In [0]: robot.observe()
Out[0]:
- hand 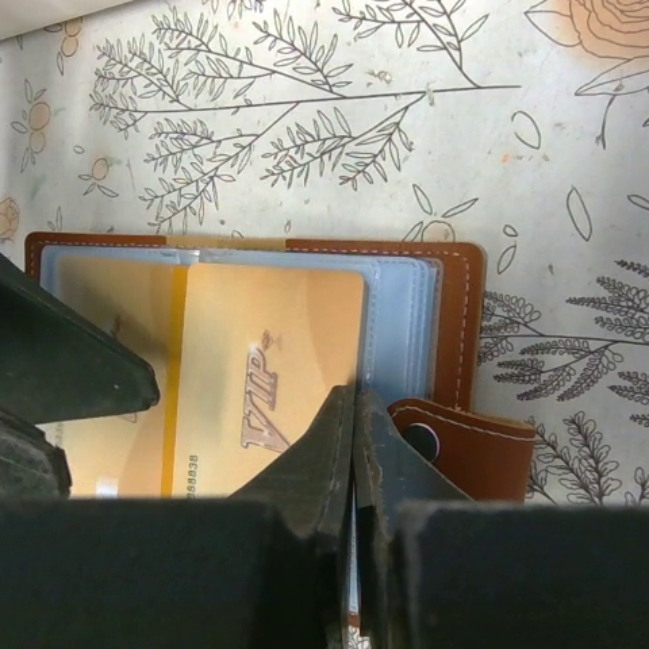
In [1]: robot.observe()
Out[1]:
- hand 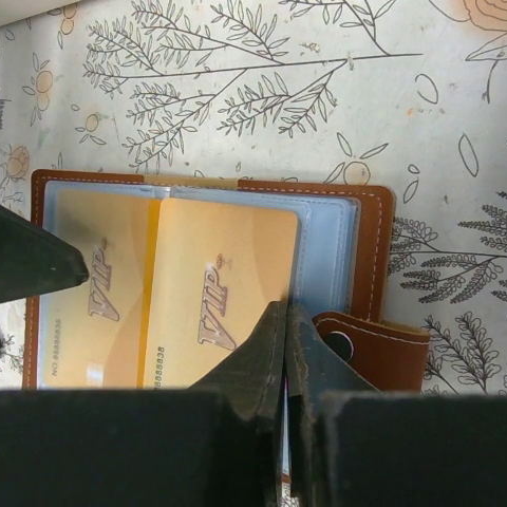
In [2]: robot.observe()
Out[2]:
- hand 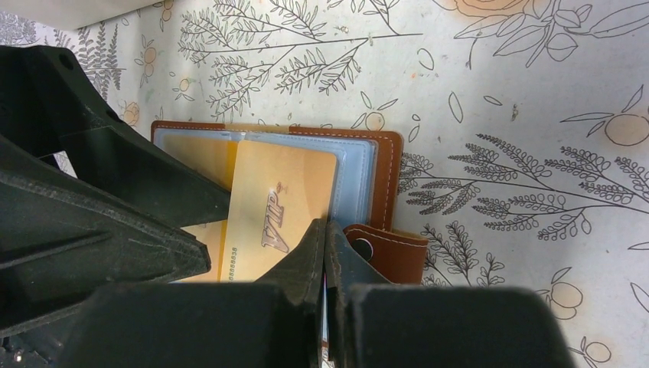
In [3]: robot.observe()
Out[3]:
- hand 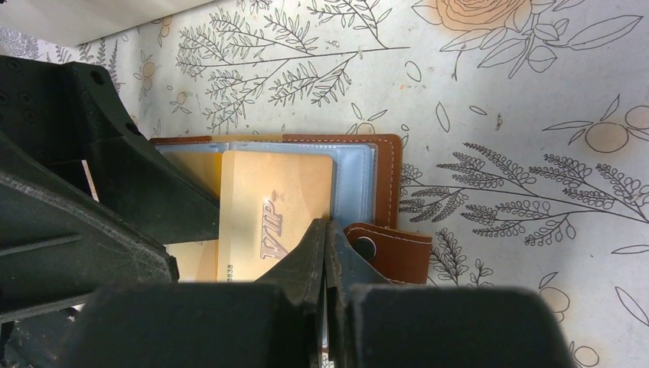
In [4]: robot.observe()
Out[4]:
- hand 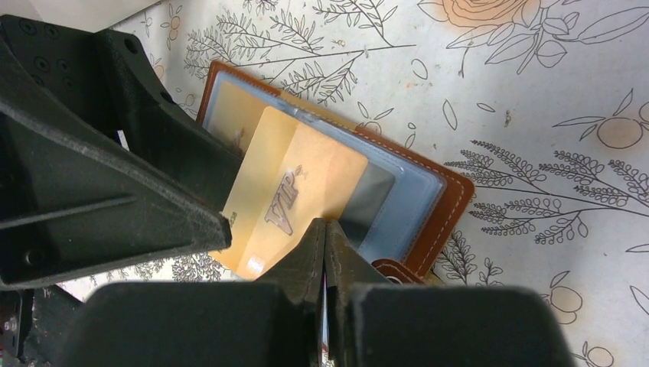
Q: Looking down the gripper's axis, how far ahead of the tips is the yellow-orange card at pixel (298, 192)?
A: 1.6 cm
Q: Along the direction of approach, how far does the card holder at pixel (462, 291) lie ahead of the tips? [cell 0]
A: 1.8 cm
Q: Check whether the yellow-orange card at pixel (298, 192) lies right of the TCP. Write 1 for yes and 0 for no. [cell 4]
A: 0
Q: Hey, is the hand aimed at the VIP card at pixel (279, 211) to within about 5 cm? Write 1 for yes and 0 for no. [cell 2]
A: 1
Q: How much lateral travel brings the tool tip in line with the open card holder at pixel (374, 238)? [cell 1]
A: 2.7 cm to the right
